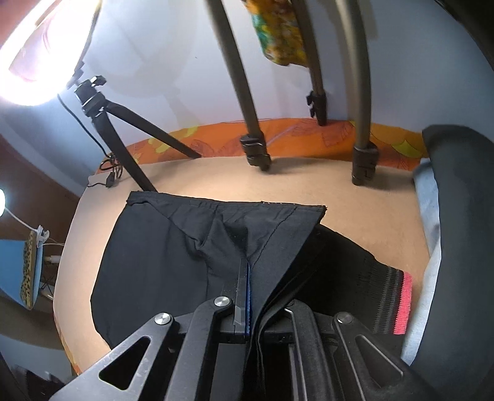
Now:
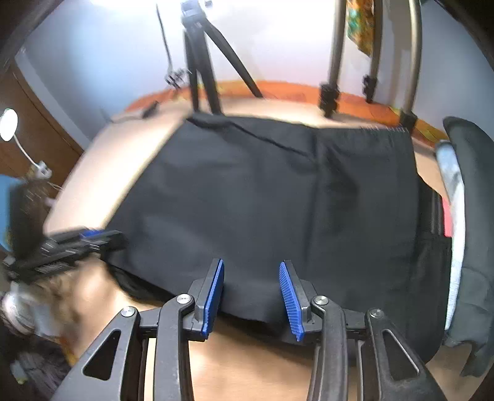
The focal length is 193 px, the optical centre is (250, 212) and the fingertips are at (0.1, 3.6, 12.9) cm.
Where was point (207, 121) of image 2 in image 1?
[137, 204]
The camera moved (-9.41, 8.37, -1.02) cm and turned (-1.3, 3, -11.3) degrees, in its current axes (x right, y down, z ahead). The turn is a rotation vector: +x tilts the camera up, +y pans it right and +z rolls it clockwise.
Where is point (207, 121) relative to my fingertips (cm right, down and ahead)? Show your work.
Same point in image 1: (137, 204)
Lens distortion: too large to triangulate
Depth by eye ≈ 24.3 cm
Right of the camera ≈ -6.0 cm
Down from the camera ≈ -12.7 cm
Offset = (right, down, depth) - fingertips = (-6.0, -12.7, 24.3) - (0.1, 3.6, 12.9) = (-6.1, -16.3, 11.4) cm
Between the fingers? no
